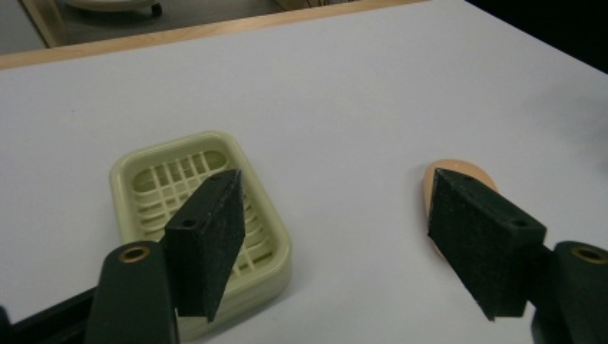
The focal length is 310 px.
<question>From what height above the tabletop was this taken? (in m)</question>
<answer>The camera is at 0.191 m.</answer>
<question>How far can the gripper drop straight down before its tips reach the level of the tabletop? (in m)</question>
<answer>I'd estimate 0.102 m.</answer>
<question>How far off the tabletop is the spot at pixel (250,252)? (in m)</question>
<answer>It's 0.015 m up.</answer>
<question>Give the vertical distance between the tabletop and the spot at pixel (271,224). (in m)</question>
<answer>Its height is 0.031 m.</answer>
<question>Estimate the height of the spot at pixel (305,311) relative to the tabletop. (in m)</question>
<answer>Its height is 0.000 m.</answer>
